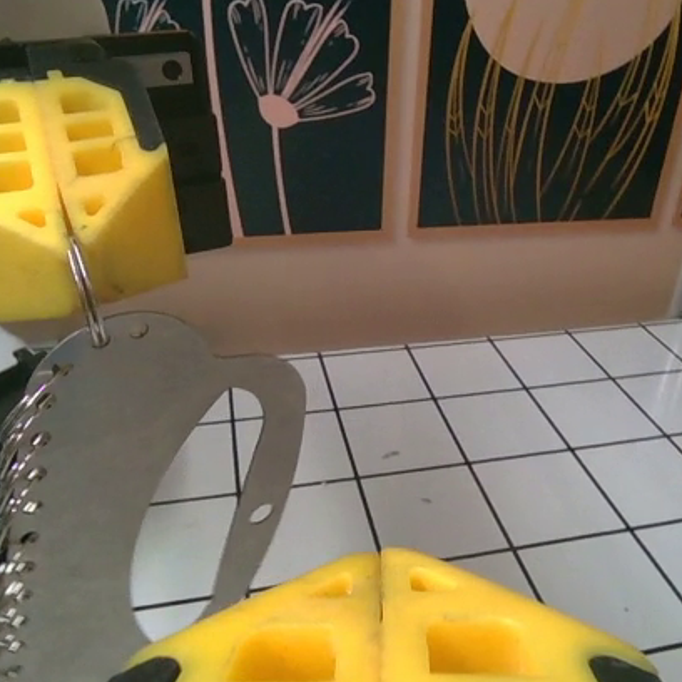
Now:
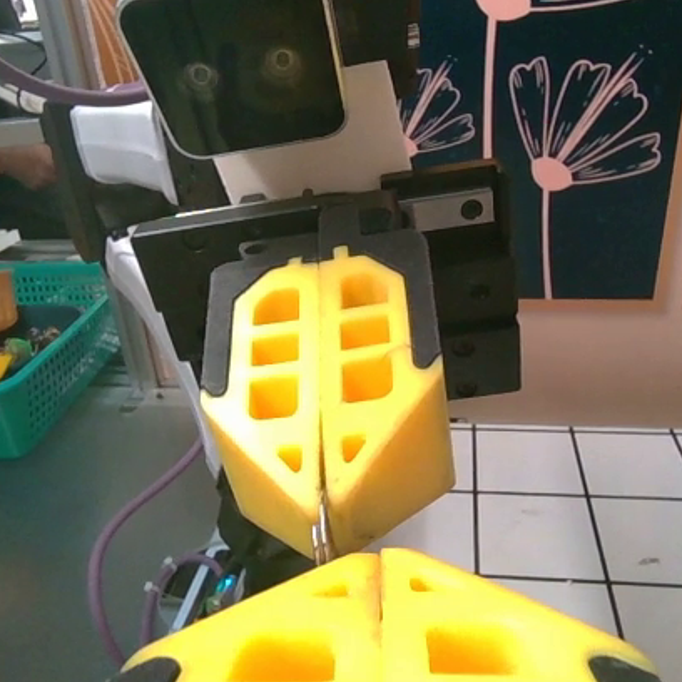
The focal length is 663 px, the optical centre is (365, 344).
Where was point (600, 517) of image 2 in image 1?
[348, 425]
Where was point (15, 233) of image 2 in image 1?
out of view
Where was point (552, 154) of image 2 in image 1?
[277, 92]
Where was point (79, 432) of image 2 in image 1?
out of view
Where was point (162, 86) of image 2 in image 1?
moved
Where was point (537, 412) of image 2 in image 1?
[288, 342]
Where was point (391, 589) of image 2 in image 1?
on the gripper
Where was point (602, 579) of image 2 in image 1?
[352, 476]
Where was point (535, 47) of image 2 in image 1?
out of view
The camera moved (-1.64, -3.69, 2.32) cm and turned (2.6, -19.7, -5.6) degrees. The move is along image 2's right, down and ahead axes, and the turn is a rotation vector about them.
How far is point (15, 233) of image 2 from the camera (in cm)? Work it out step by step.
Same point in image 1: out of view, so can't triangulate
Depth by eye ≈ 132.6 cm
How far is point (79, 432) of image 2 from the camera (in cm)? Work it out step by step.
Same point in image 1: out of view, so can't triangulate
Depth by eye ≈ 73.1 cm
